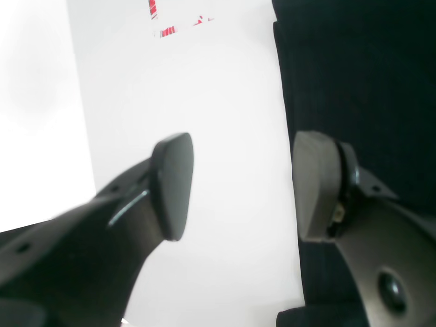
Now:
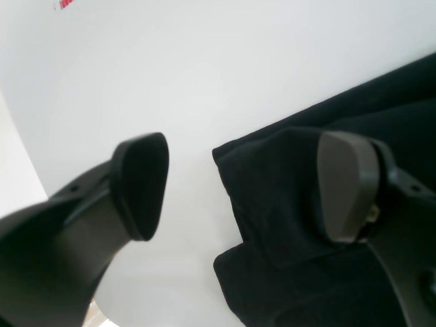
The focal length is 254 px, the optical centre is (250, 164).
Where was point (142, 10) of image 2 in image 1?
[232, 55]
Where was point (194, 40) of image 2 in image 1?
[273, 88]
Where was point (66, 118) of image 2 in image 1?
[133, 124]
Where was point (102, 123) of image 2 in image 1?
[168, 135]
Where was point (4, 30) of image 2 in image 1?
[98, 38]
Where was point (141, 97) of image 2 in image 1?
[211, 122]
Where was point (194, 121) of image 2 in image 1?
[255, 152]
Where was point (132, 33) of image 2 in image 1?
[218, 70]
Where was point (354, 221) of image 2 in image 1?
on the gripper
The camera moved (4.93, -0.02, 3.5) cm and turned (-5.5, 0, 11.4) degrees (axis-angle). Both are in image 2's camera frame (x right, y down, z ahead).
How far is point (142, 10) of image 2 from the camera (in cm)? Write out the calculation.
In image 1: (232, 55)
Lens distortion: small
With the camera's turn undone = (232, 55) rotated by (5.5, 0, -11.4) degrees = (206, 31)
Shift in x = 206 − 142 = 64 px
Pixels from centre = 206 − 250 = -44 px
Depth = (focal length × move right − pixels from centre × move ahead) ÷ shift = (254 × 4.93 − (-44) × 3.5) ÷ 64 = (1252.22 − (-154)) ÷ 64 = 1406.22 ÷ 64 = 22.0 cm
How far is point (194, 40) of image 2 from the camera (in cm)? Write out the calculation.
In image 1: (273, 88)
Lens distortion: small
With the camera's turn undone = (273, 88) rotated by (5.5, 0, -11.4) degrees = (255, 58)
Shift in x = 255 − 194 = 61 px
Pixels from centre = 255 − 250 = 5 px
Depth = (focal length × move right − pixels from centre × move ahead) ÷ shift = (254 × 4.93 − 5 × 3.5) ÷ 61 = (1252.22 − 17.5) ÷ 61 = 1234.72 ÷ 61 = 20.2 cm
